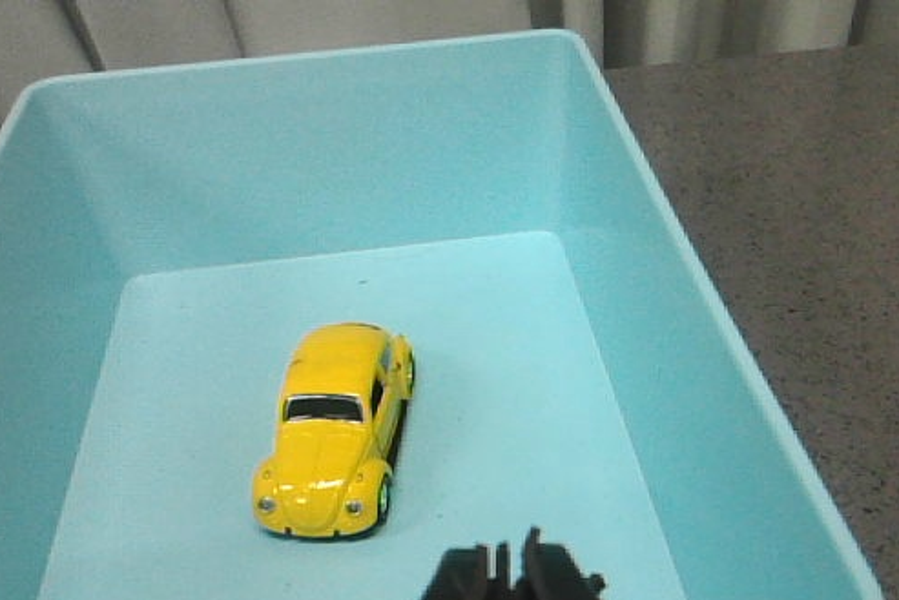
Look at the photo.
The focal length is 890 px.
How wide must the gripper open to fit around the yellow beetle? 4.7 cm
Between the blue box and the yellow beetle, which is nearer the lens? the yellow beetle
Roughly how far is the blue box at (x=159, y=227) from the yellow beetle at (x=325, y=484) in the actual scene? 19.3 cm
